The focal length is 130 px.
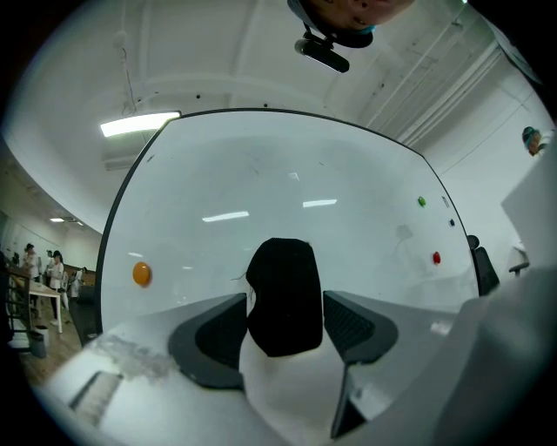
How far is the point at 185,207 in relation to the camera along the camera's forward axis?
0.17 metres

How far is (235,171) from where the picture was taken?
20.1 centimetres

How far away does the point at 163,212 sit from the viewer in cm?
15.7

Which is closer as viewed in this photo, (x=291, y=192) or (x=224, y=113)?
(x=291, y=192)

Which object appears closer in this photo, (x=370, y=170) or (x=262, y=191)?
(x=262, y=191)

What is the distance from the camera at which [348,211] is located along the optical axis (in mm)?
197

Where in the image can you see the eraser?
(283, 297)

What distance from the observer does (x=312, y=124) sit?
1.015ft

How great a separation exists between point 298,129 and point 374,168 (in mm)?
211

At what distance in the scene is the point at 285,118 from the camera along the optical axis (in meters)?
0.30

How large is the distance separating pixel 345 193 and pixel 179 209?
0.27 meters

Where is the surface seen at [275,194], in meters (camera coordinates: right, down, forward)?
(-0.006, -0.044, 0.191)

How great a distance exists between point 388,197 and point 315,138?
0.695 ft

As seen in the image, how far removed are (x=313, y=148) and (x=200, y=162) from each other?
0.748 ft

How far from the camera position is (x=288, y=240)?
162mm

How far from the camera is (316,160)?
0.24 m

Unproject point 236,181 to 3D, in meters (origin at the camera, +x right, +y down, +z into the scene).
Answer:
(-0.068, -0.067, 0.193)

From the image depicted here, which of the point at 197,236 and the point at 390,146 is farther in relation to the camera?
the point at 390,146
